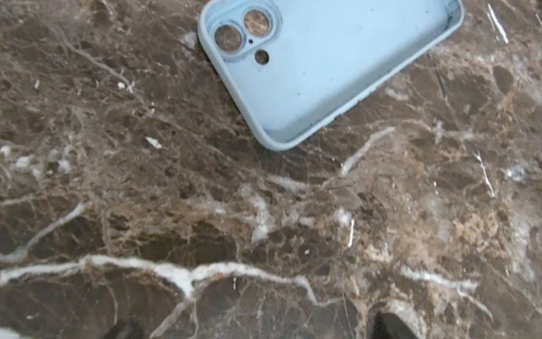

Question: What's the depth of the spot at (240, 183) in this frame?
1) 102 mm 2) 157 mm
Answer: 2

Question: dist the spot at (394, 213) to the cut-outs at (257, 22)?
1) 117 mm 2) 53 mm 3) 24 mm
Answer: 1

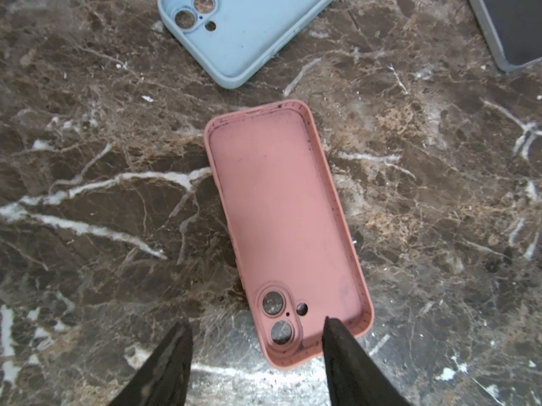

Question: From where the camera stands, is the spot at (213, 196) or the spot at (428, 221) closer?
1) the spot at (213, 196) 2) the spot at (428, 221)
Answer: 1

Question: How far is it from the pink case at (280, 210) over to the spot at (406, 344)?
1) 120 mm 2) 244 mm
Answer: 1

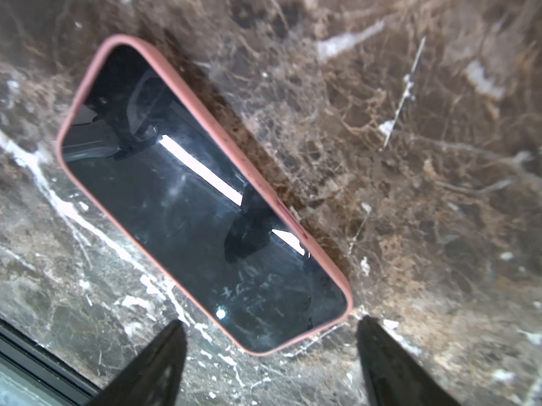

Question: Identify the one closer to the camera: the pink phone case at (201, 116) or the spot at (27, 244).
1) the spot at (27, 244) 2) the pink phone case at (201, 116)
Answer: 2

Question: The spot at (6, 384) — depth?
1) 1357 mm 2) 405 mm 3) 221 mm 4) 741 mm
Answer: 3

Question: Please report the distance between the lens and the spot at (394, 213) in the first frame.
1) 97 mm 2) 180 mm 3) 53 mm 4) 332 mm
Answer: 2

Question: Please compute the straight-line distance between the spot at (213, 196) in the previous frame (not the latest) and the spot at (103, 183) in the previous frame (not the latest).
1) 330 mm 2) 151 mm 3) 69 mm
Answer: 3

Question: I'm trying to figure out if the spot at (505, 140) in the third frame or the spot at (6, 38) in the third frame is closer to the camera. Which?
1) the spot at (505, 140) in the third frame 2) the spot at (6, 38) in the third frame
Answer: 1

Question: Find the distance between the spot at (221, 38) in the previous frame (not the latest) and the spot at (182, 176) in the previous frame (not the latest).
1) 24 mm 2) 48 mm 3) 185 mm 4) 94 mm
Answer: 4

